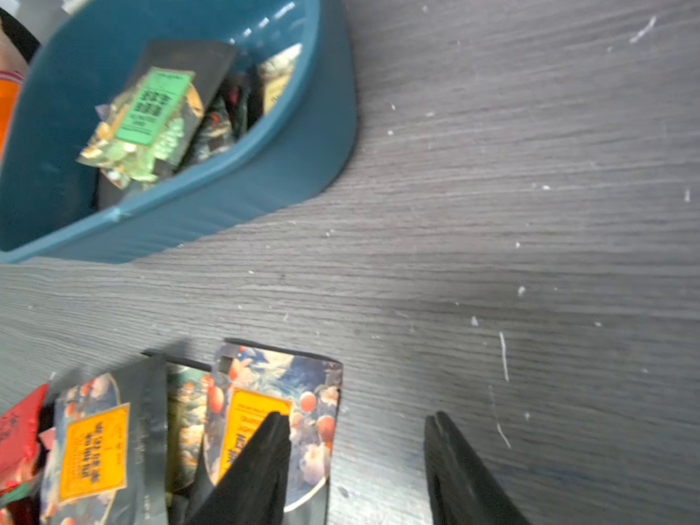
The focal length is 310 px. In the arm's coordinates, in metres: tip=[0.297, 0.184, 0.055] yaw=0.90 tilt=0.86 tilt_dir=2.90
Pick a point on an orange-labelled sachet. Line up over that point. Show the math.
Orange-labelled sachet: pixel (308, 391)
Going straight down, the gripper lands at: (412, 405)
Gap right in the picture ≈ -0.050 m
Gap up in the picture ≈ 0.004 m
Picture right, in the arm's axes = (cos(yaw), sin(yaw)) = (cos(0.90), sin(0.90)) = (0.622, 0.783)
Picture up, in the arm's axes = (-sin(yaw), cos(yaw)) = (-0.783, 0.622)
Move = gap right × picture right + gap up × picture up = -0.050 × (0.622, 0.783) + 0.004 × (-0.783, 0.622) = (-0.034, -0.037) m
Goal = tip + move = (0.297, 0.184) + (-0.034, -0.037) = (0.263, 0.147) m
Distance to move = √((-0.034)² + (-0.037)²) = 0.050 m
Lined up before the move (within 0.02 m)? 0.050 ≥ 0.02, so no
